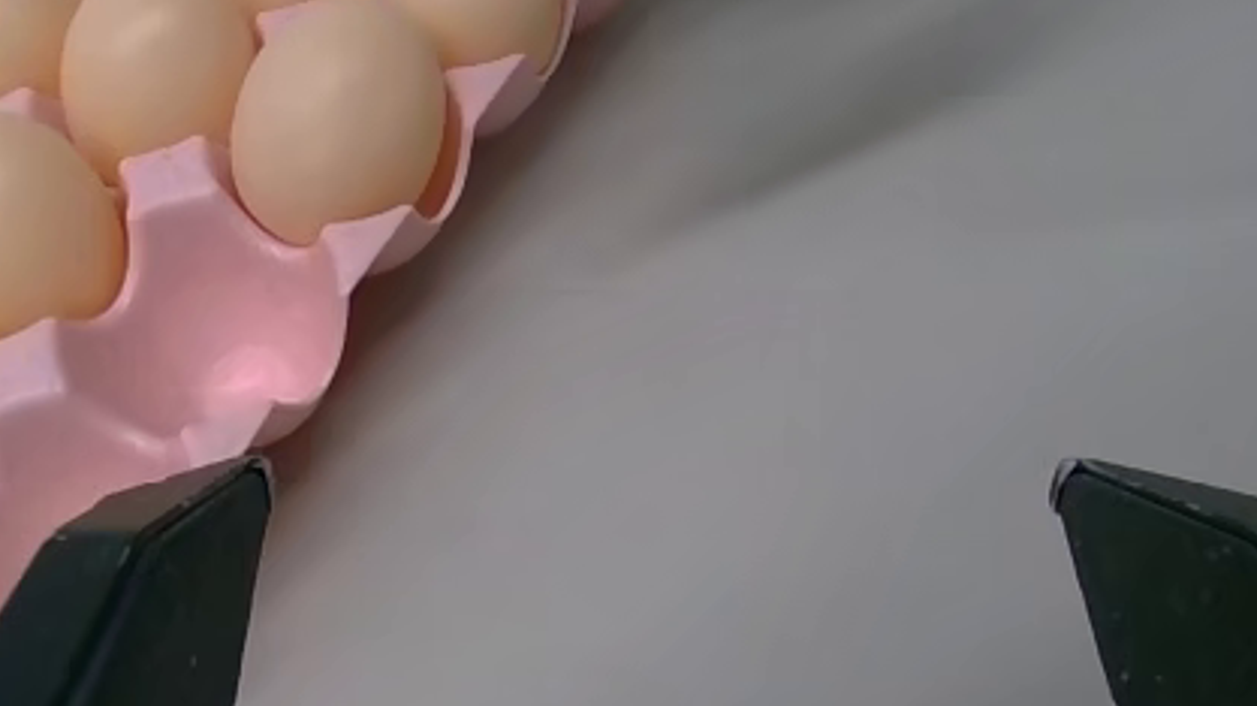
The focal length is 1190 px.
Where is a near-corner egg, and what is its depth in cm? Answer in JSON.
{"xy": [342, 119], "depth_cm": 20.9}
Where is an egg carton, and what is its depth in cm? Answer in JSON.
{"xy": [212, 351], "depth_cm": 21.3}
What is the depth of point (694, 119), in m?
0.26
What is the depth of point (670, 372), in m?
0.22
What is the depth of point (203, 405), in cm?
21.0
